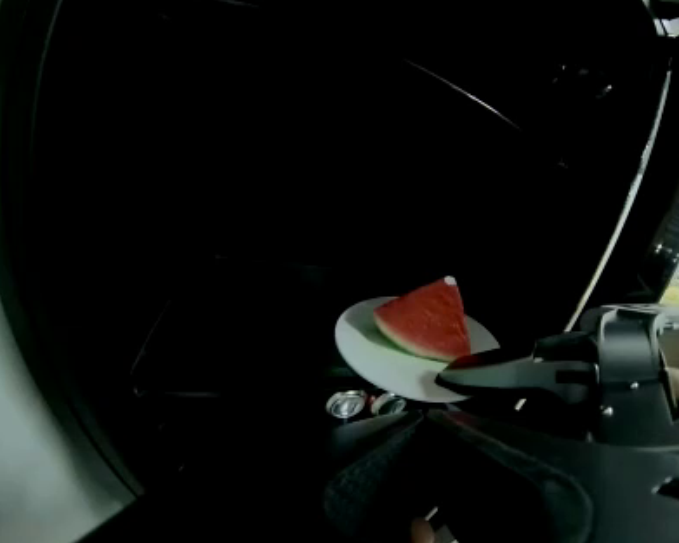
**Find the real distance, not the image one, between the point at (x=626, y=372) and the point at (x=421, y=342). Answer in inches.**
6.2

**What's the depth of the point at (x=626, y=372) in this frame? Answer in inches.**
2.5

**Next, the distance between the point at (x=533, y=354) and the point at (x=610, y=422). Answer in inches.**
2.6

